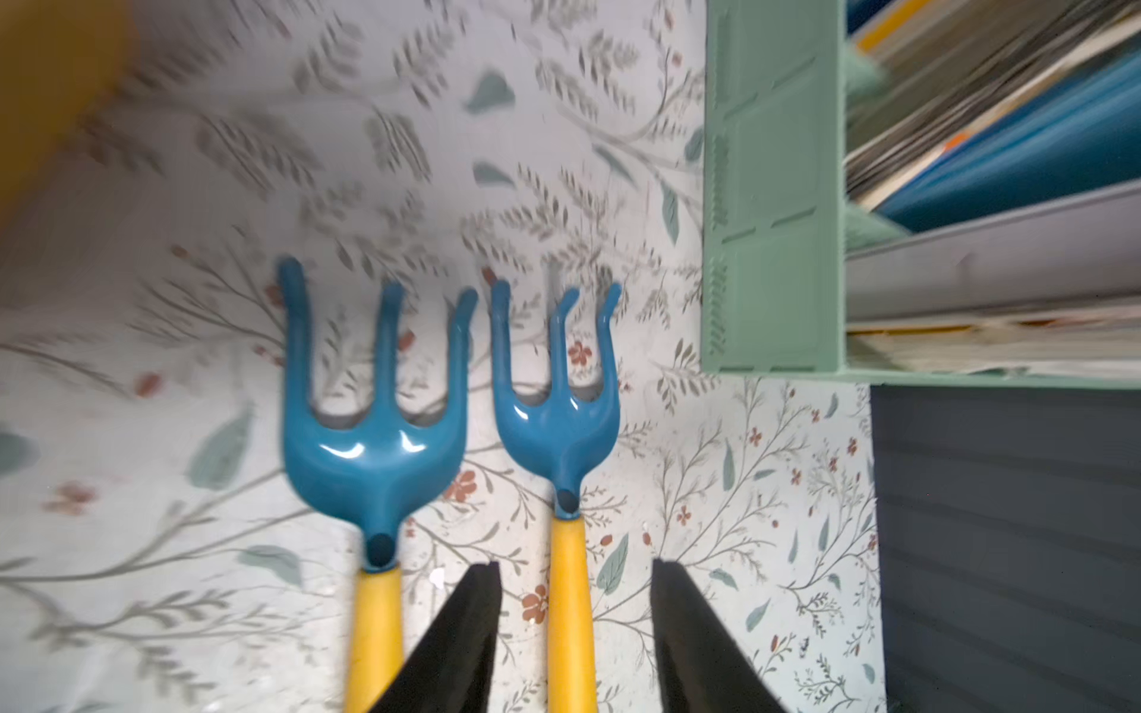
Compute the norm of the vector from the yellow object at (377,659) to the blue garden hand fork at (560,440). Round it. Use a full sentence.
The yellow object at (377,659) and the blue garden hand fork at (560,440) sit about 4 inches from each other.
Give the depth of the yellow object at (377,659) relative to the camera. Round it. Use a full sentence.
From the lens, the yellow object at (377,659) is about 6 inches away.
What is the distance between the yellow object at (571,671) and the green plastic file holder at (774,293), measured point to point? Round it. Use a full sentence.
The straight-line distance between the yellow object at (571,671) and the green plastic file holder at (774,293) is 9 inches.
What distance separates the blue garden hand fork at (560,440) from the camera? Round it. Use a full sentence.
The blue garden hand fork at (560,440) sits 8 inches from the camera.
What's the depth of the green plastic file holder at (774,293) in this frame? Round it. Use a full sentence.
From where the picture was taken, the green plastic file holder at (774,293) is about 9 inches away.
